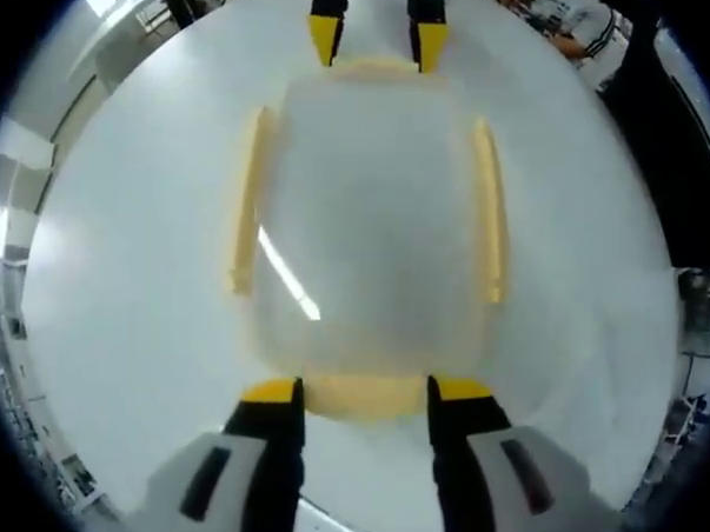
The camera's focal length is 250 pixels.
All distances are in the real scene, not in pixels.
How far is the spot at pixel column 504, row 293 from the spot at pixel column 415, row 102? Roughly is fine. 148 mm.
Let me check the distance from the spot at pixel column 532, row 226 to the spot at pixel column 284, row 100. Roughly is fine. 204 mm.
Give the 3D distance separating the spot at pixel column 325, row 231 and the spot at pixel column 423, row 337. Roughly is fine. 84 mm.
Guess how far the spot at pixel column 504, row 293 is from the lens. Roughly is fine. 139 mm.
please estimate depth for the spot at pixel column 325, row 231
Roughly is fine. 142 mm.
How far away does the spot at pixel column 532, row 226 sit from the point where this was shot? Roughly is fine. 142 mm.
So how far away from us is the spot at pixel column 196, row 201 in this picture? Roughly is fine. 144 mm.
